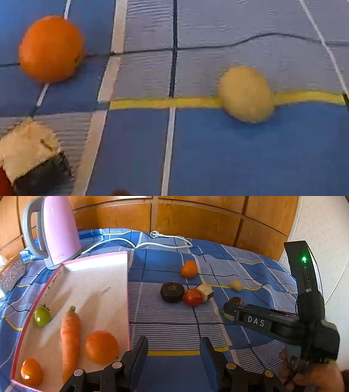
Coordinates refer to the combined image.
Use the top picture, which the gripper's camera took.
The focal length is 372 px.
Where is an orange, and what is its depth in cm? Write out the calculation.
Pixel: (52, 48)
Opposite edges: (32, 78), (70, 22)
Span in the image = sqrt((70 - 32)^2 + (78 - 22)^2) = 68 px
Real span: about 3.9 cm
Distance from the camera = focal length * real span / span in the image = 372 * 3.9 / 68 = 21.3 cm
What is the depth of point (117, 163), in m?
0.169
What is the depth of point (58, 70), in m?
0.204
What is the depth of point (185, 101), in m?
0.186
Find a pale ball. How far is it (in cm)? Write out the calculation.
Pixel: (245, 95)
Opposite edges: (223, 72), (269, 118)
Span in the image = sqrt((269 - 223)^2 + (118 - 72)^2) = 65 px
Real span: about 3.0 cm
Distance from the camera = focal length * real span / span in the image = 372 * 3.0 / 65 = 17.2 cm
